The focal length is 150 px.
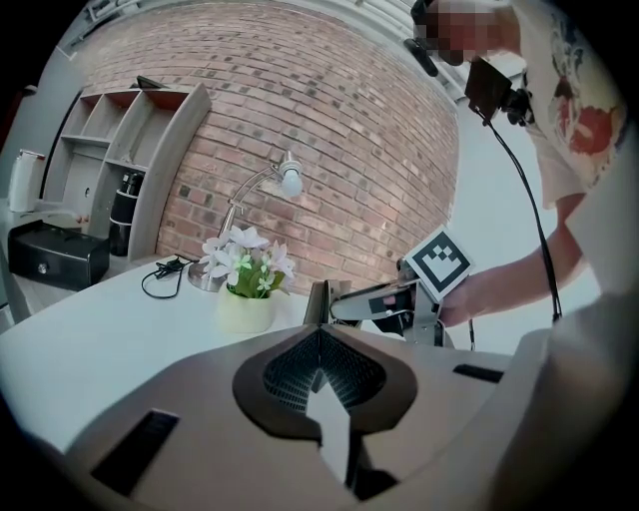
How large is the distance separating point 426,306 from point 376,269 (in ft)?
1.85

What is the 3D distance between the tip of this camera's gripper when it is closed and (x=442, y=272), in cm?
13.3

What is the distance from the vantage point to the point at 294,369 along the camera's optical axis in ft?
0.25

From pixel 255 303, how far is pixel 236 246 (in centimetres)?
11.6

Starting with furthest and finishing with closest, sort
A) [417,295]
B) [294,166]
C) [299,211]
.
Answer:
1. [299,211]
2. [294,166]
3. [417,295]

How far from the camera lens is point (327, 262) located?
23.74 inches

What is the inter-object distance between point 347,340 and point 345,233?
21.53 inches

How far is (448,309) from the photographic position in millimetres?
141

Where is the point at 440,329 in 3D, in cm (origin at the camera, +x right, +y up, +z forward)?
(15.5, -9.8, 14.8)

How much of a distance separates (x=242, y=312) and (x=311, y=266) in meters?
0.36

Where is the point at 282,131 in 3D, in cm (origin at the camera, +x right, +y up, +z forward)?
(-13.6, 45.5, 46.4)

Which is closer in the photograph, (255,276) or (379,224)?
(255,276)

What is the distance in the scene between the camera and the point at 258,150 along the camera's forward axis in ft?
1.49

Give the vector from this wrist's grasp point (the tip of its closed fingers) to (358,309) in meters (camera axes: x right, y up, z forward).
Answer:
(0.043, -0.019, 0.072)

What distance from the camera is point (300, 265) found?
0.57 meters

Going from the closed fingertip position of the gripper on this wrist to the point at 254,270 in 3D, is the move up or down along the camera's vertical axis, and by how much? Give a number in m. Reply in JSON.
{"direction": "up", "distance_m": 0.024}

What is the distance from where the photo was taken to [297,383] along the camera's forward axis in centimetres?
7.6

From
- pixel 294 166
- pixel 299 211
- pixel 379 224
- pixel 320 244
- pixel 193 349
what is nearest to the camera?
pixel 193 349

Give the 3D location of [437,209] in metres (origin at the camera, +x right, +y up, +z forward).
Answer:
(0.719, 0.266, 0.753)

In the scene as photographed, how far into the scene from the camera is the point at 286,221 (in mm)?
529

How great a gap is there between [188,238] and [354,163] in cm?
70.4

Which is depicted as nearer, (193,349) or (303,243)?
(193,349)

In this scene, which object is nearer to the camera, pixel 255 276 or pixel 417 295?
pixel 417 295

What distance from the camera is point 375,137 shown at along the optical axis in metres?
0.57

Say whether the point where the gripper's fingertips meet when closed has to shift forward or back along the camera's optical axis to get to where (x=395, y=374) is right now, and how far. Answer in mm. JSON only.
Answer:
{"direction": "back", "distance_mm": 61}

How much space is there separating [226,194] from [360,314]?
0.54 metres

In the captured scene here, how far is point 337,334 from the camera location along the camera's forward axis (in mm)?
91
